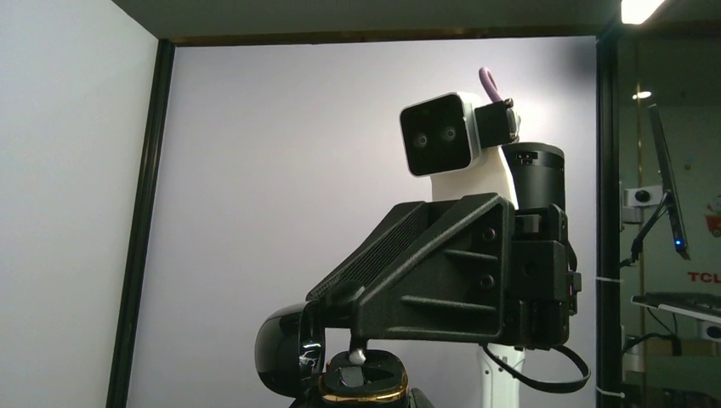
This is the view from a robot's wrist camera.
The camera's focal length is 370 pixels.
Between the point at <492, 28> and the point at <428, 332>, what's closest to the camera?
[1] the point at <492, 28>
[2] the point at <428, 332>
[2] the point at <428, 332>
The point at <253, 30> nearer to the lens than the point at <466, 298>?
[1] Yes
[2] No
[2] No
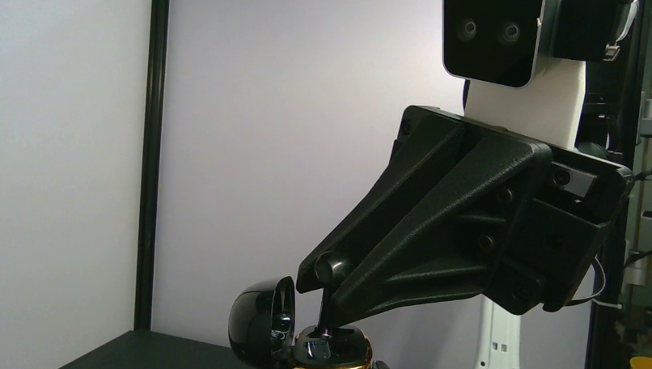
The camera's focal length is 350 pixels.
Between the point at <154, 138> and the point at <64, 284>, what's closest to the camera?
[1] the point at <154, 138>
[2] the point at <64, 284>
[2] the point at <64, 284>
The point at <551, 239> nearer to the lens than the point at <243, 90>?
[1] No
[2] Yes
[2] Yes
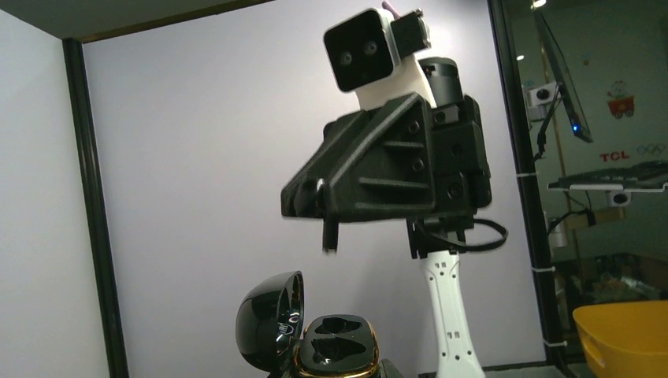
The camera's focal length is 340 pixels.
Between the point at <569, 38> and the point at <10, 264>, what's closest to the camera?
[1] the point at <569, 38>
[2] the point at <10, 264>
[2] the point at <10, 264>
